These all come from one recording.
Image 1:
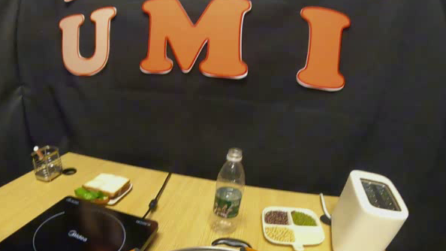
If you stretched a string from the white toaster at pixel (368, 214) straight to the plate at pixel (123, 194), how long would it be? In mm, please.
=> The distance is about 594 mm.
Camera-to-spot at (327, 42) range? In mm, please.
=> It's 651 mm away.
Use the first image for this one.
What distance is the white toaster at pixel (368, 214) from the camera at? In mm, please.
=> Estimated at 373 mm.
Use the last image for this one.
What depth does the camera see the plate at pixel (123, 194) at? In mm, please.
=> The plate at pixel (123, 194) sits about 583 mm away.
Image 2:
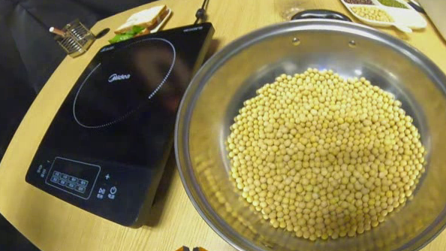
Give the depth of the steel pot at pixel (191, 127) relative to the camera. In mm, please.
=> Depth: 216 mm.
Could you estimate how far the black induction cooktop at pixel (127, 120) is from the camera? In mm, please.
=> Maybe 263 mm.
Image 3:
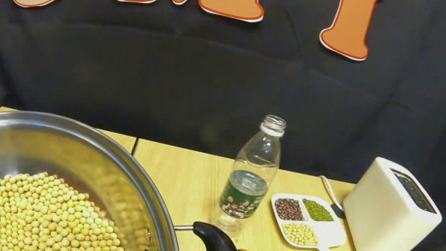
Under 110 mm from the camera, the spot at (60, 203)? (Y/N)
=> N
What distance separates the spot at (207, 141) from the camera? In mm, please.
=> That's 676 mm.
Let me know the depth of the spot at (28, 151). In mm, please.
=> The camera is 167 mm from the spot at (28, 151).
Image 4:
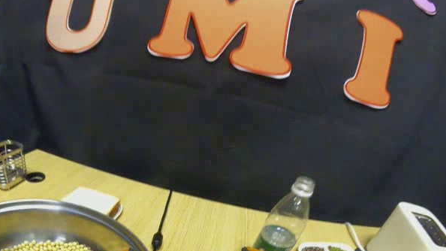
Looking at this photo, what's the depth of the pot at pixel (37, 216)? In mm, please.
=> 220 mm, roughly.
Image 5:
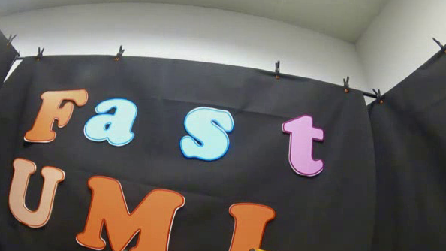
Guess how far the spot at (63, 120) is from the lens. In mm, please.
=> It's about 771 mm away.
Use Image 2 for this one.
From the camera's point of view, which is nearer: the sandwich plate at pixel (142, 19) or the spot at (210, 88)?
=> Pretty sure it's the spot at (210, 88).
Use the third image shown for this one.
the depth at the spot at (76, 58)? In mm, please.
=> 519 mm or so.
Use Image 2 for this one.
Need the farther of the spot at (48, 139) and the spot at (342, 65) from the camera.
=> The spot at (48, 139) is farther.
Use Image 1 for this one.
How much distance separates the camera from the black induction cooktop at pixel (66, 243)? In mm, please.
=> The camera is 306 mm from the black induction cooktop at pixel (66, 243).
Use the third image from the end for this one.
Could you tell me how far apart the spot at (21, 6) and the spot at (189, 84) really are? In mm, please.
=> Somewhere around 550 mm.
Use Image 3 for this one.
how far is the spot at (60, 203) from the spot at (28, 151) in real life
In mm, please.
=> It's about 66 mm.
